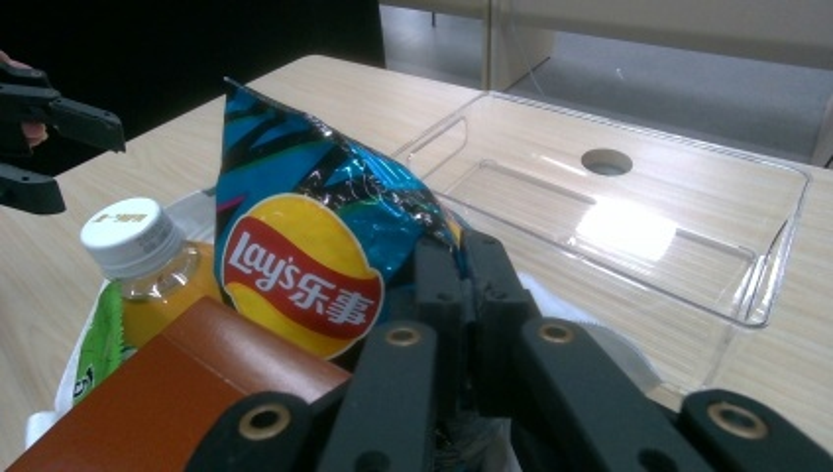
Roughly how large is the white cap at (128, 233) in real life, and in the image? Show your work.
True size ≈ 3.1 cm
Edge pixels: (110, 206), (153, 270)
Apparent size = √((153 − 110)² + (270 − 206)²) = 77 px
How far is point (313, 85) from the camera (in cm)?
64.2
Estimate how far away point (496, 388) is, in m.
0.081
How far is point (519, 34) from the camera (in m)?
1.764
